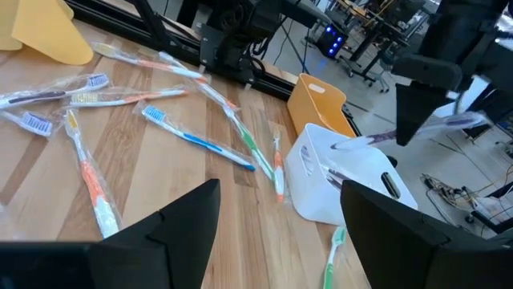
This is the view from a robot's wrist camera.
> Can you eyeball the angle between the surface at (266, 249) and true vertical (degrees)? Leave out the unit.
90
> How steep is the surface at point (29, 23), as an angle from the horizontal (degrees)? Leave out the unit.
42
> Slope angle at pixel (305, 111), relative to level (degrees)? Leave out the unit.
88
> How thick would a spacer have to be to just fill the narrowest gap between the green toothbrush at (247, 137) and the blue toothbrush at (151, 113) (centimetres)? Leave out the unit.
3.9
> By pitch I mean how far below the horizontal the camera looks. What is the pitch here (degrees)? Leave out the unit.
36
